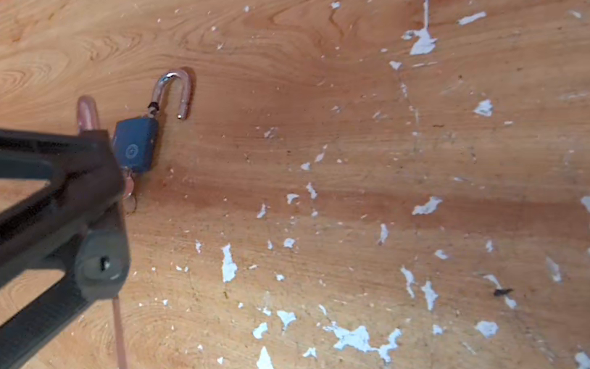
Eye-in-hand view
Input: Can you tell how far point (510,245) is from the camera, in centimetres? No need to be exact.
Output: 22 centimetres
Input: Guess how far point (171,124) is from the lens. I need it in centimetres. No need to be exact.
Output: 33 centimetres
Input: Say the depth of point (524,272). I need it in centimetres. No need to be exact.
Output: 22 centimetres
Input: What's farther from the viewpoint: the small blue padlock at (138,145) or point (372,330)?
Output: The small blue padlock at (138,145)
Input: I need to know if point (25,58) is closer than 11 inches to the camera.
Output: No
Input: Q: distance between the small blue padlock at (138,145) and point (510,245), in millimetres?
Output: 217 millimetres
